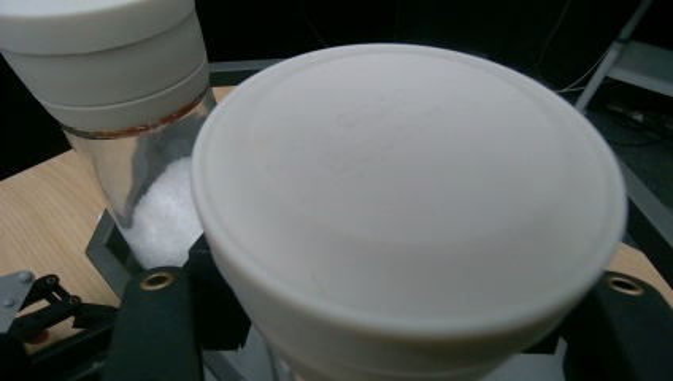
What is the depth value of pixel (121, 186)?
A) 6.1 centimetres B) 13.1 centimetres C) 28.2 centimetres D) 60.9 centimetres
B
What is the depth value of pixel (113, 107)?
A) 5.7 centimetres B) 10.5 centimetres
B
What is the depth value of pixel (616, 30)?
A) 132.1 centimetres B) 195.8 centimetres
B
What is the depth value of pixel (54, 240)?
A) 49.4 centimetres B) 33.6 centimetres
B
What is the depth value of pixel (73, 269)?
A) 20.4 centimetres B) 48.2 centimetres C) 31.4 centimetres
C
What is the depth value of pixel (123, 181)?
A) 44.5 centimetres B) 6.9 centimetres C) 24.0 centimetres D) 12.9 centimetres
D
